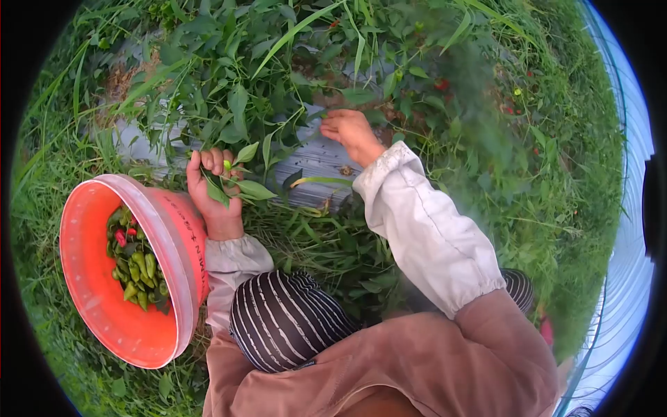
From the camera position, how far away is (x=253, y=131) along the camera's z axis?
341mm

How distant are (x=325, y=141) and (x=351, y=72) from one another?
207 millimetres

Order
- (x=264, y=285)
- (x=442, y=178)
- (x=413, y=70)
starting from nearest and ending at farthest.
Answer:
(x=264, y=285)
(x=413, y=70)
(x=442, y=178)

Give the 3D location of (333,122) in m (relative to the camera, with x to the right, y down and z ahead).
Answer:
(-0.003, -0.165, 0.383)

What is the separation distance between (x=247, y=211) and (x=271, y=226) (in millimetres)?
73

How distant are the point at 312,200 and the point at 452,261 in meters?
0.365

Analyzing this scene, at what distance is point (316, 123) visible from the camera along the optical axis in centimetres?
47.0

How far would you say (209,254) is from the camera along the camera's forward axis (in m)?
0.302

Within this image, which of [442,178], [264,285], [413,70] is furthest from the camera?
[442,178]

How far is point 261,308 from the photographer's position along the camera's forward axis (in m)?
0.186

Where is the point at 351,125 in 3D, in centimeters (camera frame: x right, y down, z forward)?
(2.8, -14.4, 34.3)

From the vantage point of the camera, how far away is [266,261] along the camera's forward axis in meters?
0.373

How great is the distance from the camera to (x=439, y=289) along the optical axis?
0.240 m

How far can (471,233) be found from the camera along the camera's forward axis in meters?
0.257

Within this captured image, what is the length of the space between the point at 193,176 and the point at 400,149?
1.036 feet

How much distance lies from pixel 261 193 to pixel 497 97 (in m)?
0.847

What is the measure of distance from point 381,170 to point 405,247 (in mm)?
135

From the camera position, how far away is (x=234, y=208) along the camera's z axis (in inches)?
12.36

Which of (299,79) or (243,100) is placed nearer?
(243,100)

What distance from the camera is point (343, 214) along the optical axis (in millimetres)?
521

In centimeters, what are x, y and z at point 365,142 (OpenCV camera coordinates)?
(5.0, -11.1, 33.8)

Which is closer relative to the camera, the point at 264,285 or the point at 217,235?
the point at 264,285
